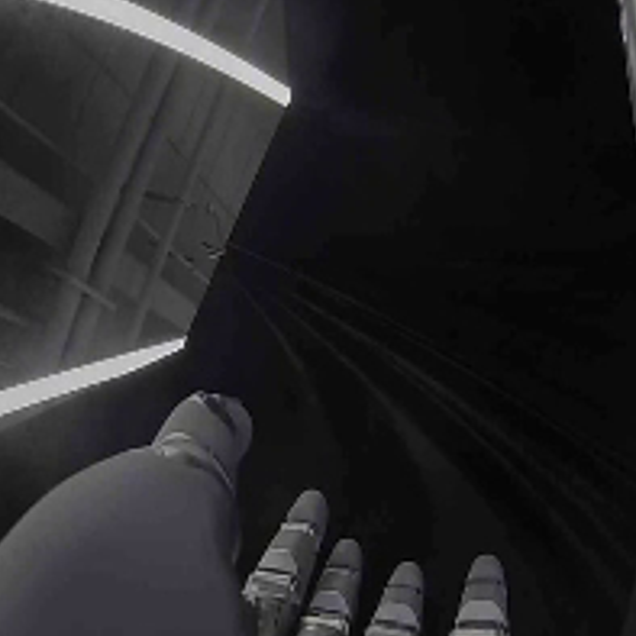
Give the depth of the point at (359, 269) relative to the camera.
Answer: About 4.3 feet from the camera.
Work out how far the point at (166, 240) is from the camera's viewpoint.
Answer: Roughly 8.0 feet.
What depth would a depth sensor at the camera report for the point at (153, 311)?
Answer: I'd say 8.1 feet.
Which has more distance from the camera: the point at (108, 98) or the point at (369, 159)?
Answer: The point at (108, 98) is the farther one.
